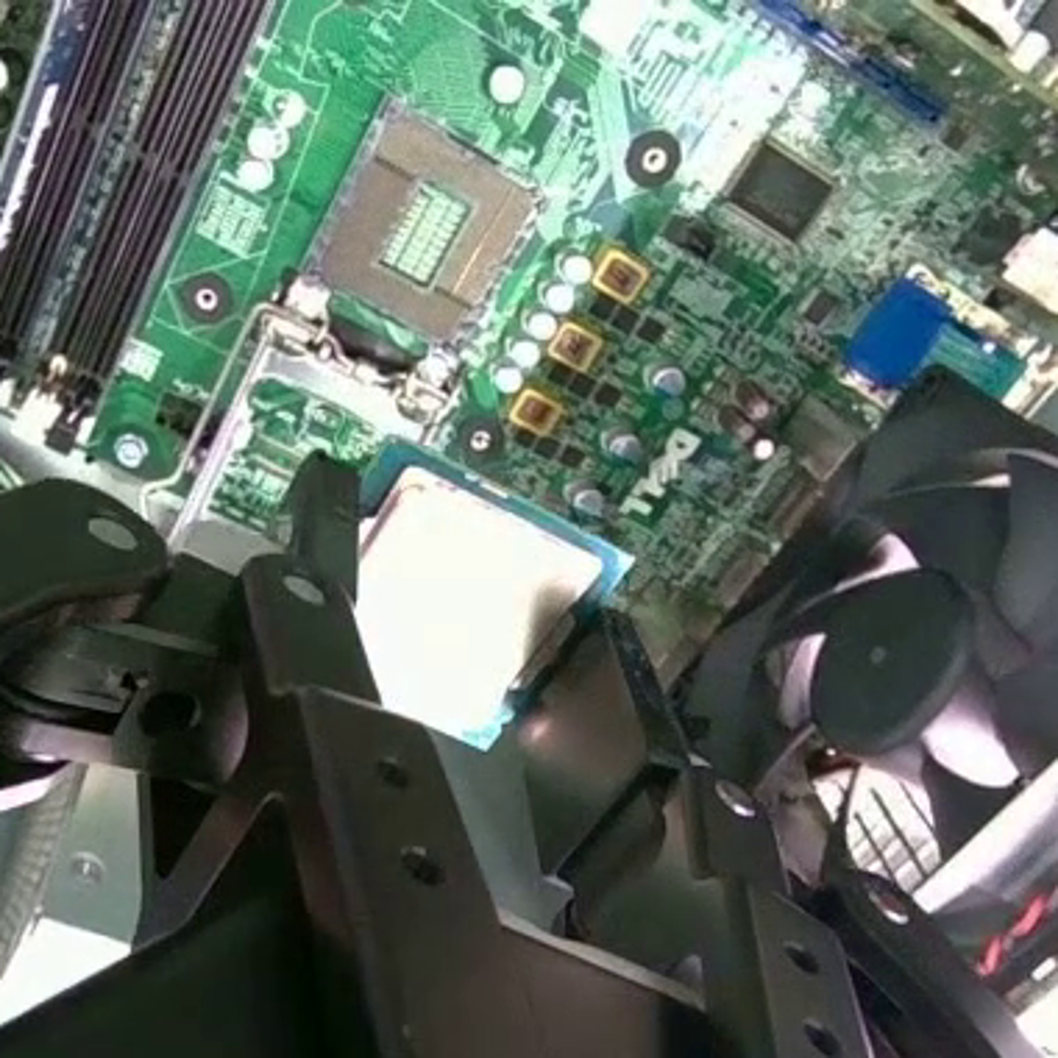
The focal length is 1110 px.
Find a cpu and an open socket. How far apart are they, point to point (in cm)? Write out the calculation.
Cpu: pixel (469, 591), depth ≈ 14.9 cm
Open socket: pixel (435, 224), depth ≈ 24.9 cm
Gap across the image ≈ 9.0 cm
Depth gap = 24.9 − 14.9 = 10.0 cm
Distance = √(gap across the image² + depth gap²) = √(9.0² + 10.0²) = 13.5 cm
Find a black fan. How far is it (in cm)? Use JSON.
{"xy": [992, 669], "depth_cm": 18.5}
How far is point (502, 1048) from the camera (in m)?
0.068
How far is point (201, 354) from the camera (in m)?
0.266
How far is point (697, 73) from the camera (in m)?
0.235
